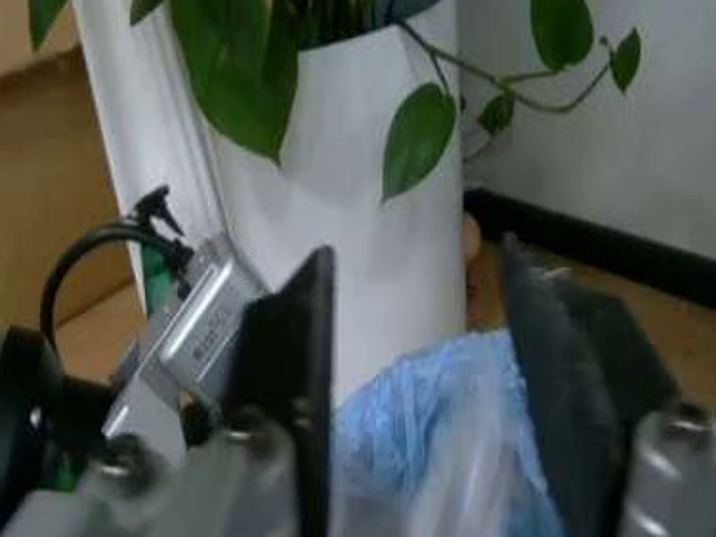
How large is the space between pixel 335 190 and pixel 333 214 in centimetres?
2.5

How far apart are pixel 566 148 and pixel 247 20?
68.9 centimetres

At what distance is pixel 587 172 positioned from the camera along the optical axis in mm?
1053

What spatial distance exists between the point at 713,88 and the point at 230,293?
33.71 inches

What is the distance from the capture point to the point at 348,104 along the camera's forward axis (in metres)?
0.724

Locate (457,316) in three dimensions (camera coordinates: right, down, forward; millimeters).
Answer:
(153, 56, 954)

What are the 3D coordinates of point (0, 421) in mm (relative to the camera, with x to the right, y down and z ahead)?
(-116, 37, 198)

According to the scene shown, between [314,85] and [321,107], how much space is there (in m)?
0.022

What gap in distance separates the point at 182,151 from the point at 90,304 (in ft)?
1.285

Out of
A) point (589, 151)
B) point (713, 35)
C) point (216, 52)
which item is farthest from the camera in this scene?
point (589, 151)

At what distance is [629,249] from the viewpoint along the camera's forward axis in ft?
3.352

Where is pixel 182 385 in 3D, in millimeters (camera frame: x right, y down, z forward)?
(-65, 33, 230)

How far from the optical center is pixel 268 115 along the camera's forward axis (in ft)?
2.103

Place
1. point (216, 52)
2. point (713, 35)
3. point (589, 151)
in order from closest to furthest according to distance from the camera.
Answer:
point (216, 52) < point (713, 35) < point (589, 151)

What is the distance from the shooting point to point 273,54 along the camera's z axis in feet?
1.944

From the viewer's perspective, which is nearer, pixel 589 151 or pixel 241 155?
pixel 241 155

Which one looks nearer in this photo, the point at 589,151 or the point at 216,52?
the point at 216,52

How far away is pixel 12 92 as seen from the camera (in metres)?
1.116

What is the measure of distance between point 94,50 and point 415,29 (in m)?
0.597

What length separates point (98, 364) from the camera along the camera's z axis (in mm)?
1132

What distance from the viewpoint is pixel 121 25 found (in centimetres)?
103.5

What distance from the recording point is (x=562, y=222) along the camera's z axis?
111.1 cm

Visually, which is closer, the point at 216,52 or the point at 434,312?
the point at 216,52
